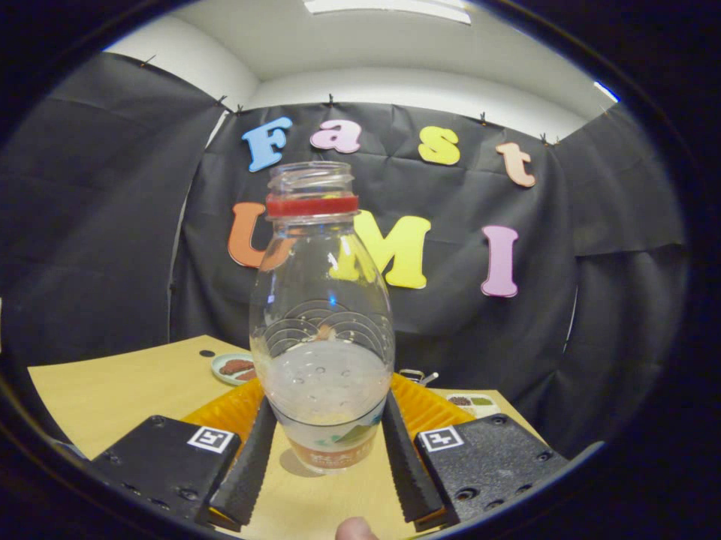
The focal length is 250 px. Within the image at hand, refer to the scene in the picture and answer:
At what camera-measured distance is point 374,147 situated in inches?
37.54

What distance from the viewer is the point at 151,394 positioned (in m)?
0.335

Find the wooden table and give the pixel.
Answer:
(104,389)

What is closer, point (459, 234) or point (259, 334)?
point (259, 334)

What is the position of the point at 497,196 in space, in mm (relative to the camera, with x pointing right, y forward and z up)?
(558, 840, 336)

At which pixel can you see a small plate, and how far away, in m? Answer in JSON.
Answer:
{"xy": [235, 367], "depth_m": 0.590}

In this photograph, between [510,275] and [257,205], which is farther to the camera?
[257,205]

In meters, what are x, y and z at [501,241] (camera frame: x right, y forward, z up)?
(0.518, 0.792, 0.124)

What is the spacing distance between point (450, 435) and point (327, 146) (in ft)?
3.856

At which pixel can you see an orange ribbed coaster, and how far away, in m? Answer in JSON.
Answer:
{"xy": [224, 412], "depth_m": 0.083}

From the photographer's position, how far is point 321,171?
0.271 ft

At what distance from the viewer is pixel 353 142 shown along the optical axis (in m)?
0.975

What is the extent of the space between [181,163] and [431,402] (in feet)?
4.623

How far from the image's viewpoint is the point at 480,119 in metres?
0.945

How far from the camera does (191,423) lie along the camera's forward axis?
68 mm

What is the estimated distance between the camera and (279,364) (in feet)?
0.287

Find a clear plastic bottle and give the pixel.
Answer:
(321, 301)

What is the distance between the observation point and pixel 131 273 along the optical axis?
2.300 ft

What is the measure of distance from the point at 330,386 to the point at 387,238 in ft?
2.603

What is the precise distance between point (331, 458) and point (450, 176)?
1041mm

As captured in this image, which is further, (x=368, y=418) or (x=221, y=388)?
(x=221, y=388)
